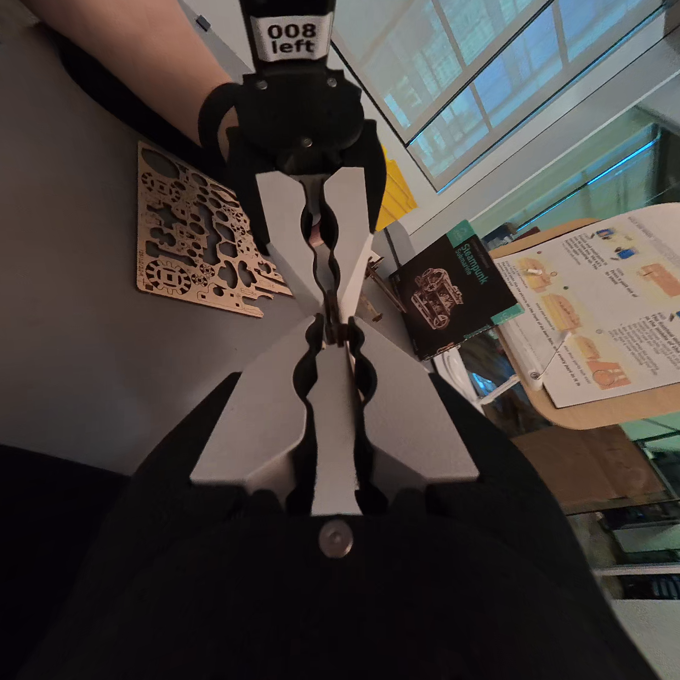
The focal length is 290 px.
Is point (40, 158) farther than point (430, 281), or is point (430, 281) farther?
point (430, 281)

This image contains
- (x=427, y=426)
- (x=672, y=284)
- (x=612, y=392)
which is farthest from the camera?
(x=672, y=284)

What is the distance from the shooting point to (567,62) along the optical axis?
8.191 ft

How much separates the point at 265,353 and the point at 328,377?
0.194m

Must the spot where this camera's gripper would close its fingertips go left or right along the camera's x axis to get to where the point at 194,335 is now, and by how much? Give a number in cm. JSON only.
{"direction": "left", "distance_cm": 10.4}

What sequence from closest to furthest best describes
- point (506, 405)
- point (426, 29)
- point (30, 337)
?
1. point (30, 337)
2. point (426, 29)
3. point (506, 405)

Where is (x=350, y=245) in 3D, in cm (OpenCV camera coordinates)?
(0.6, -5.4, 16.1)

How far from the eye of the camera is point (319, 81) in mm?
166

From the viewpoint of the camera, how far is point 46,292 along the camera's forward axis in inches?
6.11

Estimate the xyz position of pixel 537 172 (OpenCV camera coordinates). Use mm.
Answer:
(1932, -1644, 2797)

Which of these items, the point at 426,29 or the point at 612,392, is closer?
the point at 612,392

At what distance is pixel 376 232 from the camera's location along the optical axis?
2.233ft

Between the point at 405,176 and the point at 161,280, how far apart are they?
11.174ft

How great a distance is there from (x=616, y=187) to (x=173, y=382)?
17.164 ft

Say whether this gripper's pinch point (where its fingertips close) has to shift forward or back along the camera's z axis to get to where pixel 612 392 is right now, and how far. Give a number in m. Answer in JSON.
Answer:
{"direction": "forward", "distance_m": 0.225}

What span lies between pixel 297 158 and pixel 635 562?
6411 mm

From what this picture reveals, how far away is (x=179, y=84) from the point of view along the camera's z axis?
236 millimetres

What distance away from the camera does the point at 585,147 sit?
9.179 feet

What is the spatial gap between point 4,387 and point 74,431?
0.033 meters

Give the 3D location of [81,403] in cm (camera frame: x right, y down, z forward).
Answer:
(-13.0, 3.2, 14.4)

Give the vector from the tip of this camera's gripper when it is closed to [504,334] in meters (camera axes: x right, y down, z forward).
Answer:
(0.265, 0.005, 0.304)

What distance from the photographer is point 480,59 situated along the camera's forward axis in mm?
2393

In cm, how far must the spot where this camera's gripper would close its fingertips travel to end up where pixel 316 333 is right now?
3.4

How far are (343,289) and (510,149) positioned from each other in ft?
12.615

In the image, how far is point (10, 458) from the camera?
11.1 cm

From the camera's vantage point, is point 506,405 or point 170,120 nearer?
point 170,120

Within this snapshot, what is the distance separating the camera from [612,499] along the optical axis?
2.031 metres
